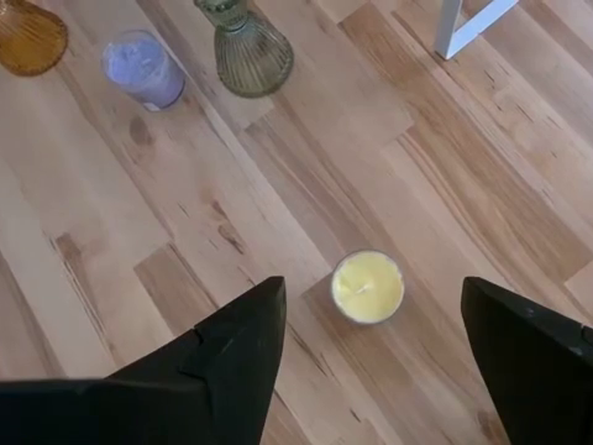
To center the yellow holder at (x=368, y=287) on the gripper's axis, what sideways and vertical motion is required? 0.006 meters right, 0.082 meters down.
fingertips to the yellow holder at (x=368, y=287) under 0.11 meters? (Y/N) N.
